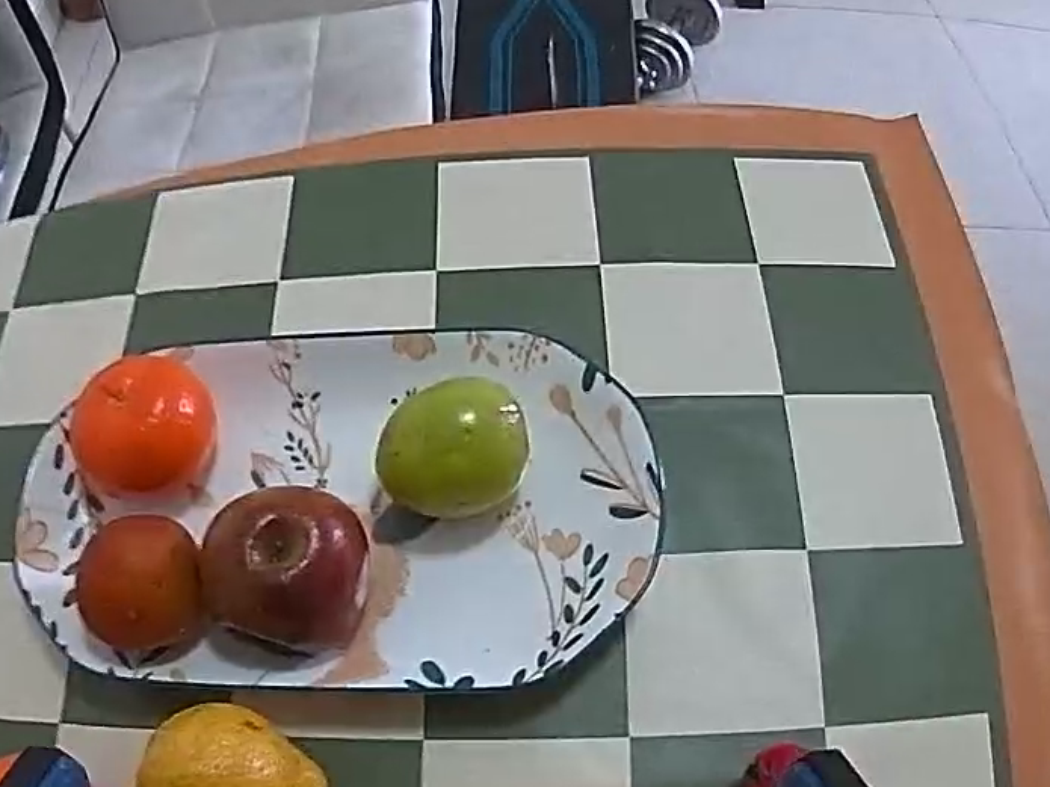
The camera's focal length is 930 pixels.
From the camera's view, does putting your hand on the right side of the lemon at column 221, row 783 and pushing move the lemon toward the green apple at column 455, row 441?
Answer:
No.
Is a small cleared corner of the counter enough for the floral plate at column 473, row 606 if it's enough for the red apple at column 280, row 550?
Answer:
No.
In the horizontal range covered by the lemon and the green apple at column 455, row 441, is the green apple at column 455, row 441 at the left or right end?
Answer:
Right.
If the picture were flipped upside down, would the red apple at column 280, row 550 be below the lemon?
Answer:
Yes.
